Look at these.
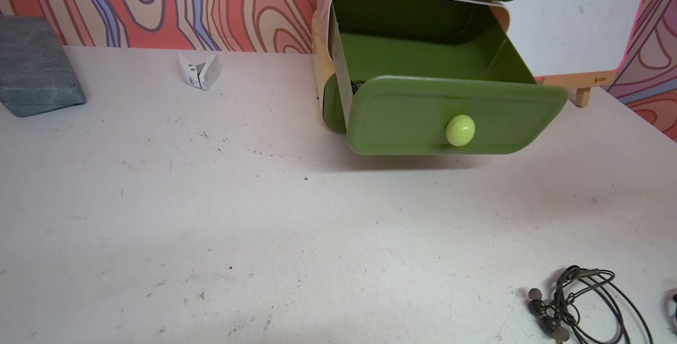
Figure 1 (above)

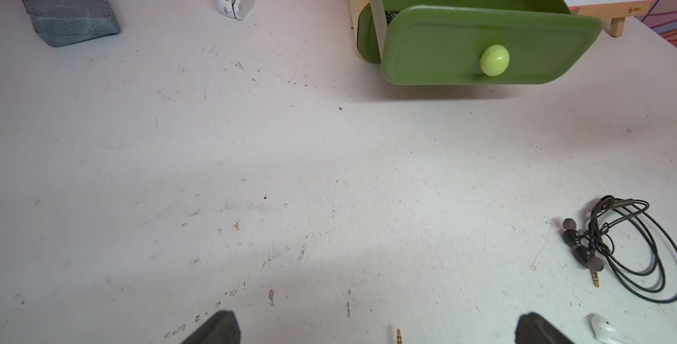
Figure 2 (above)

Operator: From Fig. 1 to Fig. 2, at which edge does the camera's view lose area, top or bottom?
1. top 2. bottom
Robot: 1.
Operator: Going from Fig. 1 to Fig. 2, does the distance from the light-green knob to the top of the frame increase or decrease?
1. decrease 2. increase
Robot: 1.
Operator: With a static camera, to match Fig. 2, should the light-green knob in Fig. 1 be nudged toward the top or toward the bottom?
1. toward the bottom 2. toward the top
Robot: 2.
